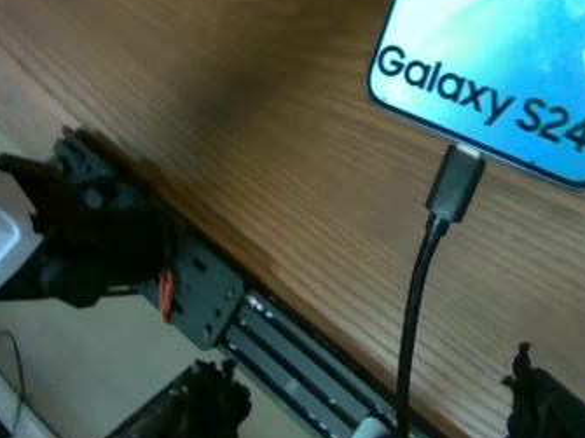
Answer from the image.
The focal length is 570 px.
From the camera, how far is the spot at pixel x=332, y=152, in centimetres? Close to 43.7 cm.
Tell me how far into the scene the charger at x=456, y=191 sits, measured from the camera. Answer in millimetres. Estimated at 158 mm.
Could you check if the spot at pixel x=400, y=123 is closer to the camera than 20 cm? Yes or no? no
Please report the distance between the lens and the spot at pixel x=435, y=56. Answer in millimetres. Maybe 152 mm.
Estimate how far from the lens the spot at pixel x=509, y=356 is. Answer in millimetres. Depth: 370 mm.
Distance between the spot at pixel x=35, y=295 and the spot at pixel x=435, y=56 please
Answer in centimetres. Approximately 31.2 cm.
